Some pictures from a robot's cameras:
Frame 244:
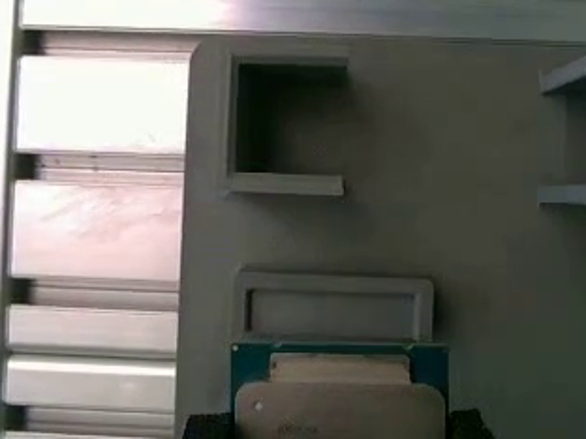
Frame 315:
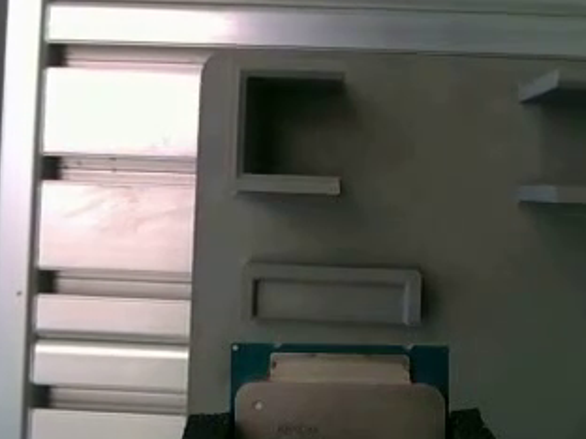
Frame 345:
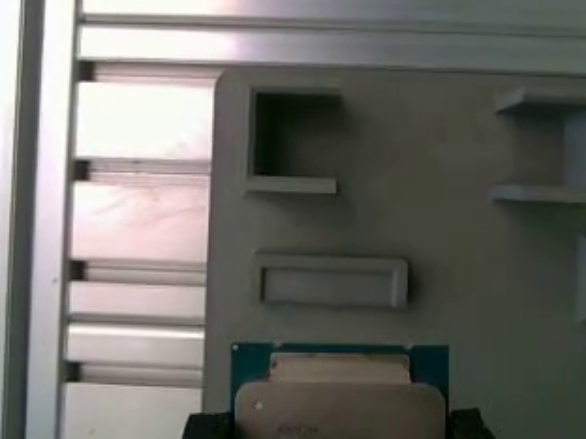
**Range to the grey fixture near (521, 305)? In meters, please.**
0.29

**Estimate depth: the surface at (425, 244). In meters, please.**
0.29

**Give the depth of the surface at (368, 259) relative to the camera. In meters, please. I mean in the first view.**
0.23

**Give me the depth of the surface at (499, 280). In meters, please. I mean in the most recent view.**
0.29

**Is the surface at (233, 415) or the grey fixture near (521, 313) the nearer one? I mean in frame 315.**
surface at (233, 415)

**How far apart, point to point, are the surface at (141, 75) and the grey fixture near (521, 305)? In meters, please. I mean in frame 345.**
0.17

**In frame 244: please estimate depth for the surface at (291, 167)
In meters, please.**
0.23

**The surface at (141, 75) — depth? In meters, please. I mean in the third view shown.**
0.30

